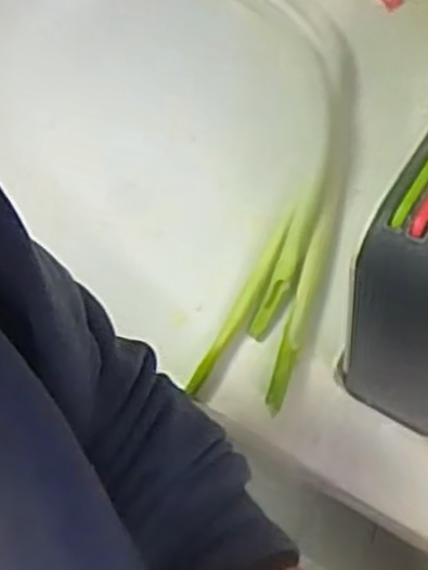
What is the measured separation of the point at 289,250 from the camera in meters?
0.751

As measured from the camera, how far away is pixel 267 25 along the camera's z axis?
2.948ft

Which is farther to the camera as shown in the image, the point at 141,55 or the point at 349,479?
the point at 141,55

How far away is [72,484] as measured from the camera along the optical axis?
34.4 centimetres

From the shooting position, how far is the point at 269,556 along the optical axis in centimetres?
45.1

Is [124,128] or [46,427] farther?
[124,128]

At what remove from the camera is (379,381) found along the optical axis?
2.090 ft

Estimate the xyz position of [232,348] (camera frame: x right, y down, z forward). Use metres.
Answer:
(0.017, 0.055, 0.722)

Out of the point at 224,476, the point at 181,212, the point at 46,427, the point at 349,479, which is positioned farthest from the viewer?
the point at 181,212

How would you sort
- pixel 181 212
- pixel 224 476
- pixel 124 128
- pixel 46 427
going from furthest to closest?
pixel 124 128, pixel 181 212, pixel 224 476, pixel 46 427

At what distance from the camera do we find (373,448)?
2.210ft

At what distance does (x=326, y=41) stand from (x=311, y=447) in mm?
437

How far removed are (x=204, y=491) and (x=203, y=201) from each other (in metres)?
0.408

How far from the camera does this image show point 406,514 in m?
0.656

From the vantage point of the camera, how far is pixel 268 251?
762 millimetres

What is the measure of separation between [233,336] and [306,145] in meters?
0.221

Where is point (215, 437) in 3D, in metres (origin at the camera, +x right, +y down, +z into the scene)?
(0.001, 0.089, 0.487)

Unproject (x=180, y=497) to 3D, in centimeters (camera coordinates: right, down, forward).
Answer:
(-1.8, 11.5, 45.5)

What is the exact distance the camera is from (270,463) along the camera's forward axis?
0.696 metres

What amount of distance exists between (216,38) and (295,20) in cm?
9.4

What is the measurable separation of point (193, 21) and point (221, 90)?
113 millimetres

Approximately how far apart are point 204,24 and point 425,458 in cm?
54.9

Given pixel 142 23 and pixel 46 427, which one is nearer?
pixel 46 427
